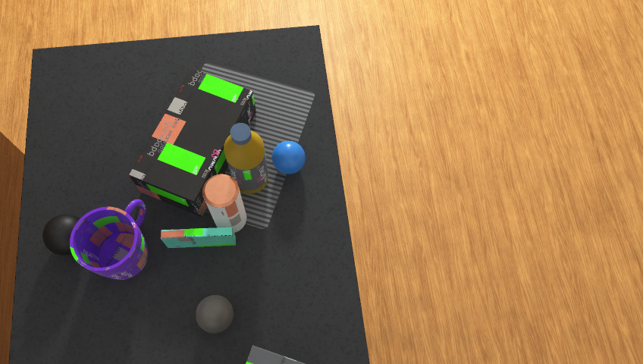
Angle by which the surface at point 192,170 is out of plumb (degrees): 90
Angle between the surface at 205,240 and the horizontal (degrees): 90
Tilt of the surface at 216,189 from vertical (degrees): 90
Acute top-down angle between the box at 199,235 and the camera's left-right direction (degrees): 3
